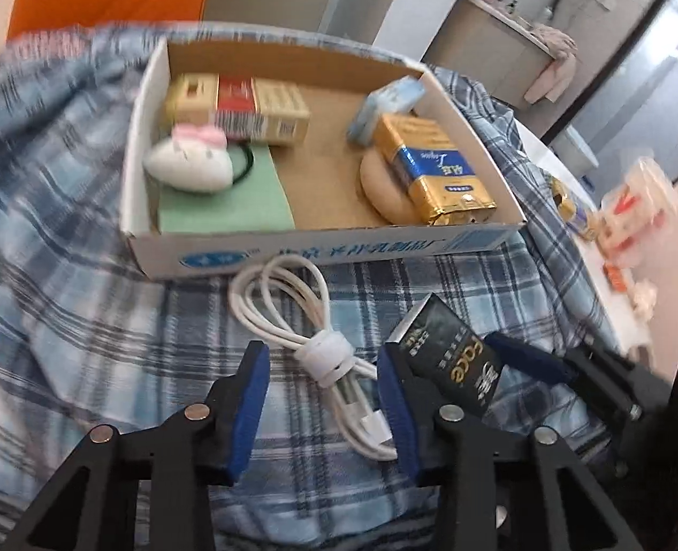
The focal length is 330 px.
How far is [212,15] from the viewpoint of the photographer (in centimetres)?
67.0

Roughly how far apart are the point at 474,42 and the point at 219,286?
4.709ft

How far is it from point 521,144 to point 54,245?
0.470 meters

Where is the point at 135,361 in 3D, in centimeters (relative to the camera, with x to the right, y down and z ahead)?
(-8.7, 3.8, 11.8)

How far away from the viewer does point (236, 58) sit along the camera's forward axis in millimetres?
211

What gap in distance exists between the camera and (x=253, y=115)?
0.174 meters

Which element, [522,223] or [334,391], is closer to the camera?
[334,391]

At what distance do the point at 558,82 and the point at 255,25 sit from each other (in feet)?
4.810

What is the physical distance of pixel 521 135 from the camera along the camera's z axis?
40.4 cm

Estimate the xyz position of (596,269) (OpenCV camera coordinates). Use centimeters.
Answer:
(32.1, -0.4, 31.7)

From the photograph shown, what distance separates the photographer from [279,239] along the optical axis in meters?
0.139

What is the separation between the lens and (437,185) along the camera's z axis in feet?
0.606

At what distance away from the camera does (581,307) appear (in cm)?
21.8

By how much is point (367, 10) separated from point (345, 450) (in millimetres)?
1380

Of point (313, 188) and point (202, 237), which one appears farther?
point (313, 188)

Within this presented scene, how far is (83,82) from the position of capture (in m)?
0.164

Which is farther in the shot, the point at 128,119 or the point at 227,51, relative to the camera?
the point at 227,51

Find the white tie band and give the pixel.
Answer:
(327,355)
